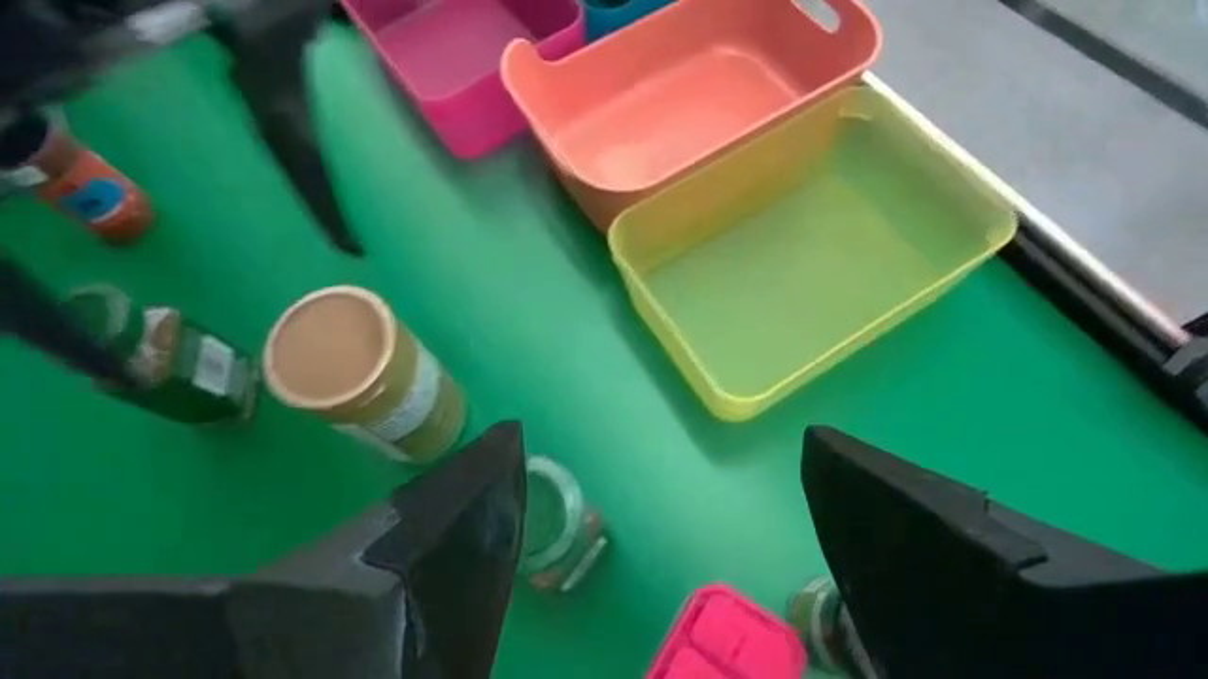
Relative to the photo, should the pink box located at (731, 642) be pushed down or up so it arrives at the green-lidded jar located at (195, 374)?
up
Horizontally speaking, does the green-lidded jar located at (195, 374) need to move left or right to be in the middle of the image?
right
Is the tan-topped jar located at (353, 370) too wide for the fingers, given they open to 0.02 m?
Yes.
Tell me the move, in the camera's own directions (left/right, up/down, forward/back), that brings the green-lidded jar located at (195, 374) to where the tan-topped jar located at (353, 370) is. In m, please.
0.115 to the right, 0.005 up, 0.069 back
Which way across the photo must the green-lidded jar located at (195, 374) be dragged so that it reaches the pink box located at (731, 642)? Answer right or left.
right
